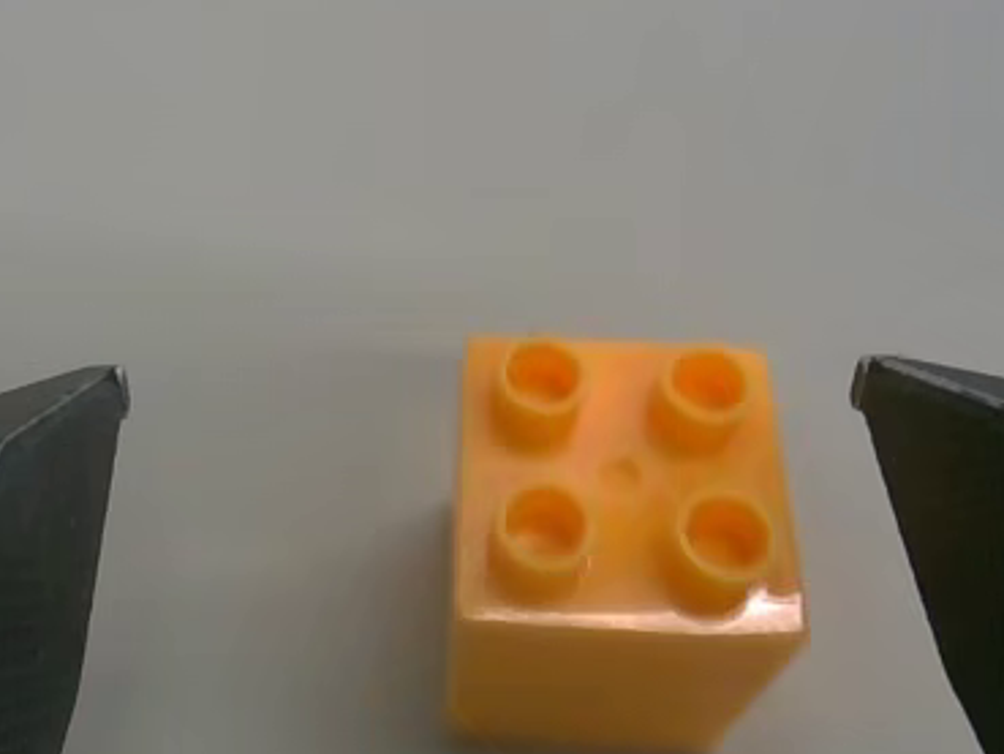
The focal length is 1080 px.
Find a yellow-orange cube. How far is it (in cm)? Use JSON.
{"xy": [621, 540], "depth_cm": 9.8}
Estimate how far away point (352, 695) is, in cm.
11.1
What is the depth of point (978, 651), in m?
0.08
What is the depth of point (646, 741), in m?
0.11
